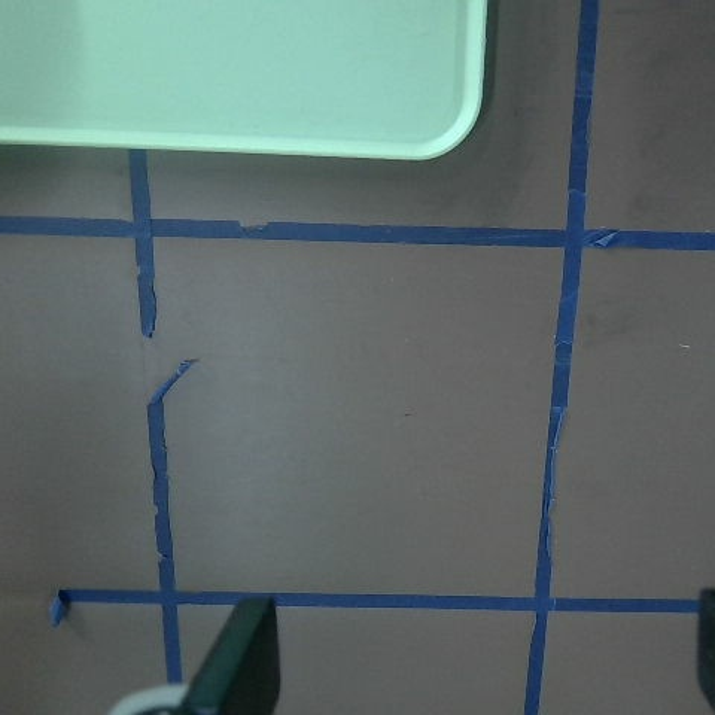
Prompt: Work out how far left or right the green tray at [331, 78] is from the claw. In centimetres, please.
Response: To line the gripper up with the green tray at [331, 78], it needs to move 6.8 centimetres left.

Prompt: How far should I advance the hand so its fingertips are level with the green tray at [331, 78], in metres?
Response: For the fingertips to be even with the green tray at [331, 78], the arm must advance 0.228 metres.

